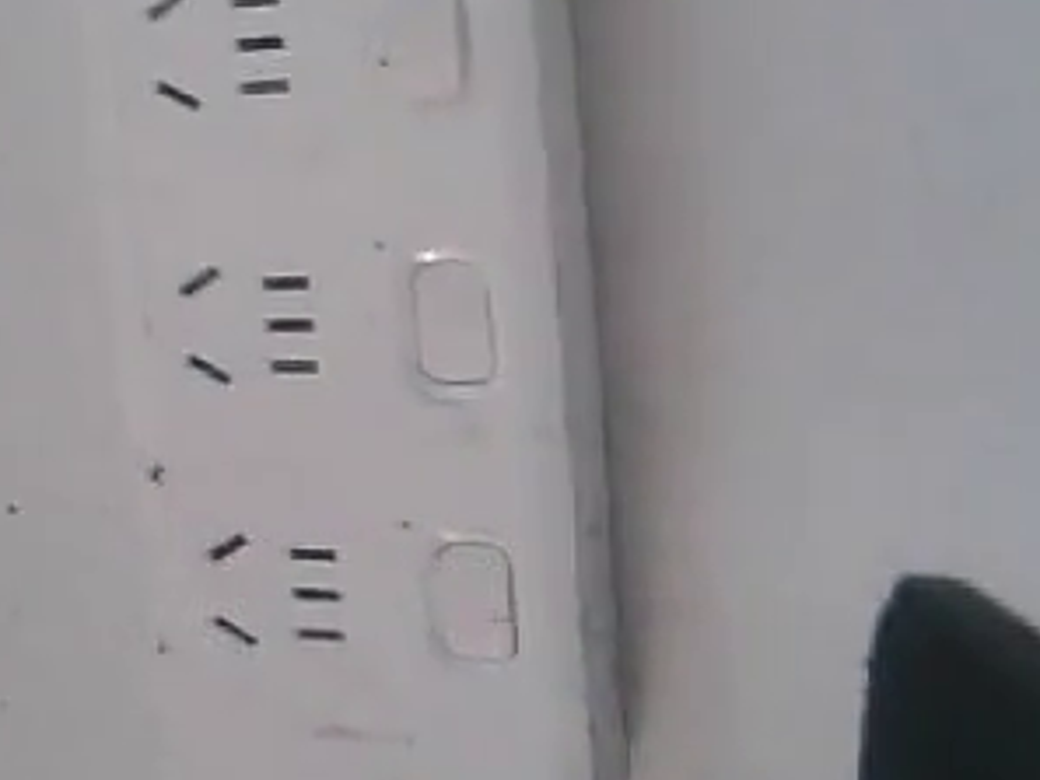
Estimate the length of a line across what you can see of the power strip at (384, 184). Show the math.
Actual size ≈ 7.0 cm
Endpoints: (109, 216), (578, 162)
Apparent size = √((578 - 109)² + (216 - 162)²) = 472 px
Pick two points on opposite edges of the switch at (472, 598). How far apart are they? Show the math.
Actual size ≈ 1.7 cm
Endpoints: (472, 543), (472, 659)
Apparent size = 659 - 543 = 116 px
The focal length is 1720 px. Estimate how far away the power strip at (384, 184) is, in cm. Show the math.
Distance = focal length · actual size / apparent size = 1720 · 7.0 / 472 = 25.5 cm
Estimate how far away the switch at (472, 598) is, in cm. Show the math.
Distance = focal length · actual size / apparent size = 1720 · 1.7 / 116 = 25.2 cm
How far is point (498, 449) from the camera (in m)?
0.240
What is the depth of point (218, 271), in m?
0.252
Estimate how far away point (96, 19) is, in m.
0.253
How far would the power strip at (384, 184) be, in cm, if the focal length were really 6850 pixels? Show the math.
Distance = focal length · actual size / apparent size = 6850 · 7.0 / 472 = 101.6 cm
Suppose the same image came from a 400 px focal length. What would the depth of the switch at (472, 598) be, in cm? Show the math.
Distance = focal length · actual size / apparent size = 400 · 1.7 / 116 = 5.9 cm
